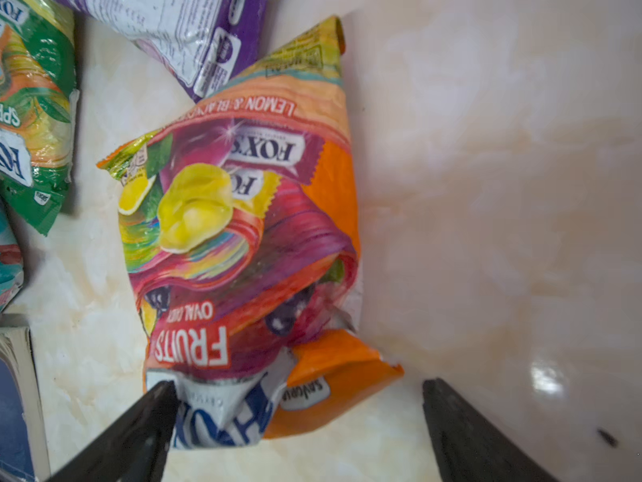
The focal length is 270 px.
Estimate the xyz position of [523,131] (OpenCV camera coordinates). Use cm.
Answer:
(6.2, -3.2, 9.0)

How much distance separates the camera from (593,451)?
3.53 inches

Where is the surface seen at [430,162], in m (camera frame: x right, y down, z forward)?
(0.038, -0.026, 0.099)

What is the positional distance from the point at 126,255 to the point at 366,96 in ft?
0.372

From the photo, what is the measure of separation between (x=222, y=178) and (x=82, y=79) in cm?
16.9

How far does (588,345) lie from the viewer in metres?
0.088

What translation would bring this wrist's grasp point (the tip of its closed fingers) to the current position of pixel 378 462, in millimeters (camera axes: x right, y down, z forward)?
(33, 35, 19)

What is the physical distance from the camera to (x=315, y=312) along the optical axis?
86mm

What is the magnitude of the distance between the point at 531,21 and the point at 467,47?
0.054ft

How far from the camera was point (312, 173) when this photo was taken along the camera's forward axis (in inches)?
3.36

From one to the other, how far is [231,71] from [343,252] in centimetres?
9.7

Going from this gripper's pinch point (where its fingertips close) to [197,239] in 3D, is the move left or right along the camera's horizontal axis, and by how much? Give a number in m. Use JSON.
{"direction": "left", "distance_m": 0.032}

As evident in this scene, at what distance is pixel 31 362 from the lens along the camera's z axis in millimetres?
211

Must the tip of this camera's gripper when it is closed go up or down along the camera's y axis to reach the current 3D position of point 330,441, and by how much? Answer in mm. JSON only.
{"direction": "down", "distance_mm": 32}

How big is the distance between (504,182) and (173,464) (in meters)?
0.219

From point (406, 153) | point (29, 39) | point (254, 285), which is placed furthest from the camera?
point (29, 39)

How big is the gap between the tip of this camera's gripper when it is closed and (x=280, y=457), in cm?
6.1

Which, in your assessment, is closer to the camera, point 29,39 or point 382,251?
point 382,251

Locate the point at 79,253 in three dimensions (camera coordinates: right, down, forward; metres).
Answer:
(-0.175, 0.008, 0.179)

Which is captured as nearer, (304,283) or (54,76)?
(304,283)

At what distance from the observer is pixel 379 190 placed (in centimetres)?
10.6

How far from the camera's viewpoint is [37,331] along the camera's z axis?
209mm

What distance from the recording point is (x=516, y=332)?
94 millimetres

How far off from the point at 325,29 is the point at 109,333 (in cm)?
21.1

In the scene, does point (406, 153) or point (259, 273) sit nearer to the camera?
point (259, 273)

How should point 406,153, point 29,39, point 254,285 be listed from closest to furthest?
1. point 254,285
2. point 406,153
3. point 29,39

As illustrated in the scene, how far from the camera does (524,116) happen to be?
89mm
